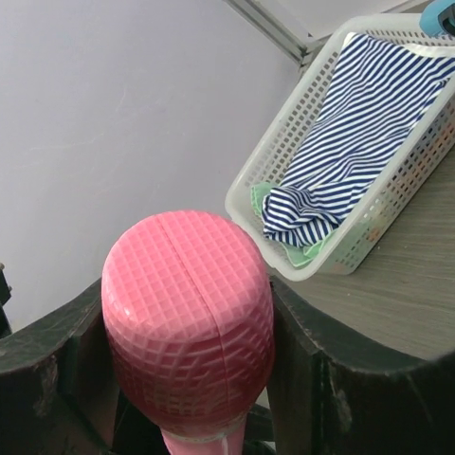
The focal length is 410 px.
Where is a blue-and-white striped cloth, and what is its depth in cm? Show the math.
Position in the image: (390, 76)
Endpoints: (269, 237), (408, 45)
Size in pixels = √((408 − 269)² + (237 − 45)²) = 237 px
Actual size ≈ 30.5 cm
Distance = focal length × actual size / size in pixels = 410 × 30.5 / 237 = 52.8 cm
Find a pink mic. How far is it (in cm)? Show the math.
Position in the image: (186, 291)
Endpoints: (108, 336), (272, 331)
Size in pixels = √((272 − 108)² + (336 − 331)²) = 164 px
Actual size ≈ 4.1 cm
Distance = focal length × actual size / size in pixels = 410 × 4.1 / 164 = 10.2 cm
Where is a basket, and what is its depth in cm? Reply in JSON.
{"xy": [445, 120], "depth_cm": 45.6}
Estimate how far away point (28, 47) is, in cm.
64.1
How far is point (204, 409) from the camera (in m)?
0.103
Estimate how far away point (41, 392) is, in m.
0.076
